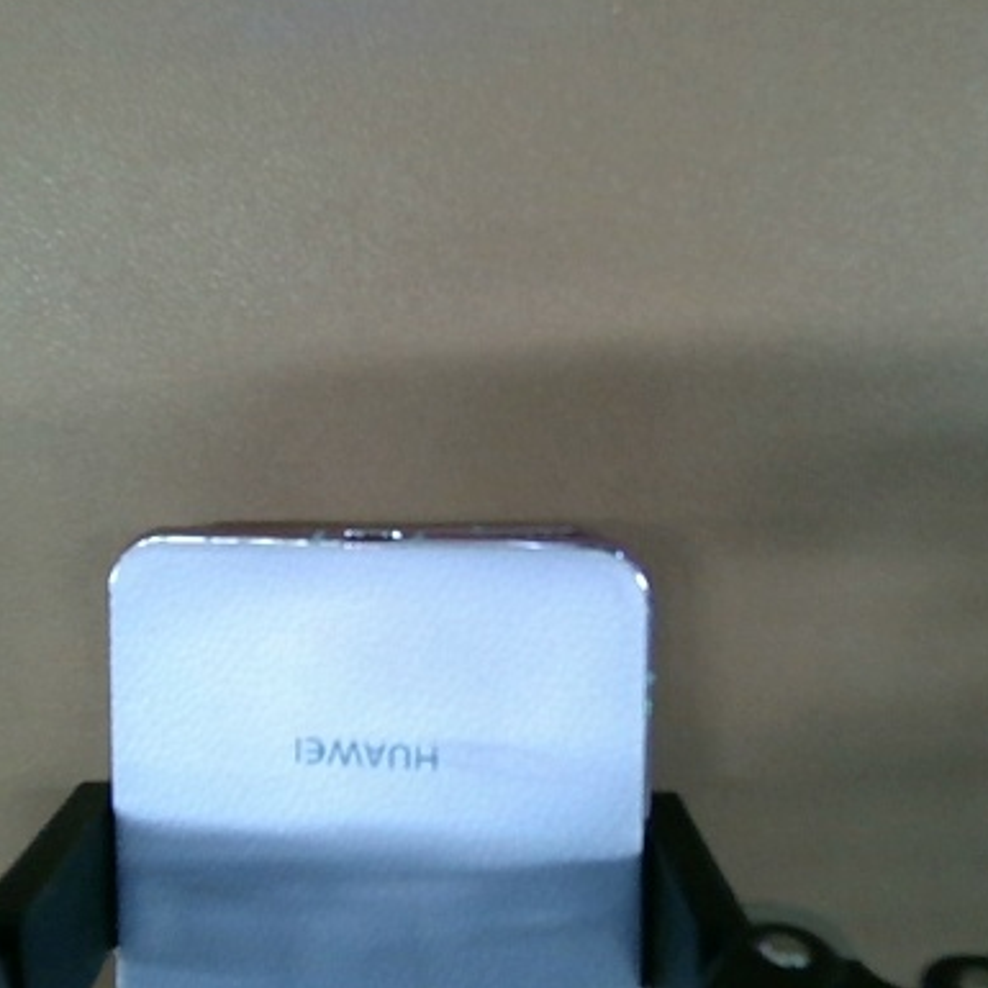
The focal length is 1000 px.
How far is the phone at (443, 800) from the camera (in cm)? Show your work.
Actual span ≈ 7.2 cm
Endpoints: (114, 800), (645, 800)
Span in the image = 645 − 114 = 531 px
Depth = focal length × actual span / span in the image = 1000 × 7.2 / 531 = 13.6 cm
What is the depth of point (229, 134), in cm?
14.5
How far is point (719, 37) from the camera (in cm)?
14.1
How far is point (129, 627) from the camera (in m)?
0.135
